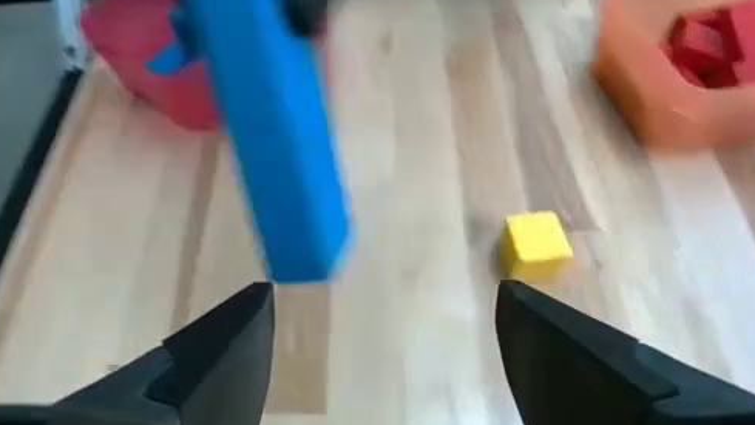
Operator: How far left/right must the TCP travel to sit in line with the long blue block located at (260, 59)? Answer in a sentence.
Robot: The lateral move that lines the hand up with the long blue block located at (260, 59) is 2.4 centimeters left.
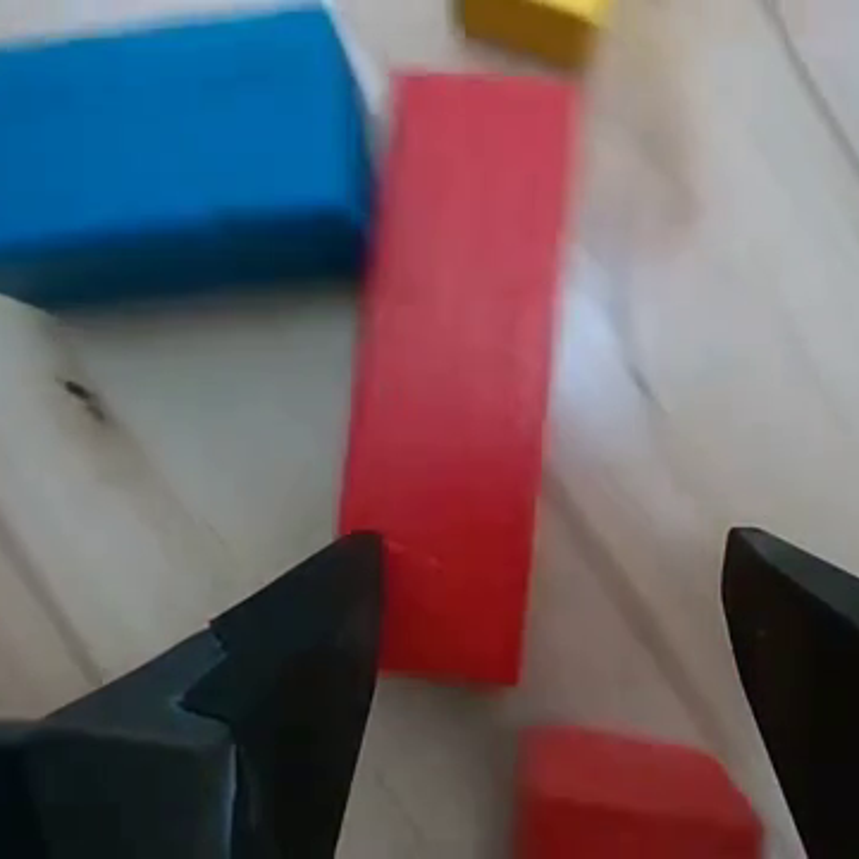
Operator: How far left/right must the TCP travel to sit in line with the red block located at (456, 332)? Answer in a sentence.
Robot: The lateral move that lines the hand up with the red block located at (456, 332) is 1.3 centimeters left.
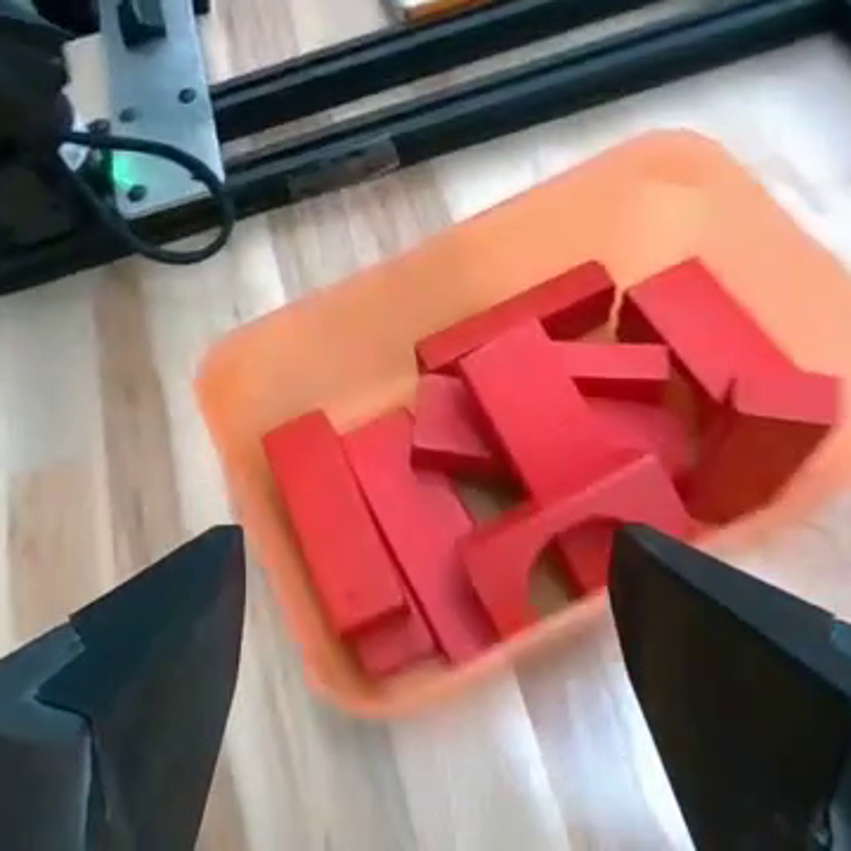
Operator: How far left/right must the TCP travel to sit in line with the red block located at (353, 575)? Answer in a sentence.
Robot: The lateral move that lines the hand up with the red block located at (353, 575) is 1.0 centimeters left.
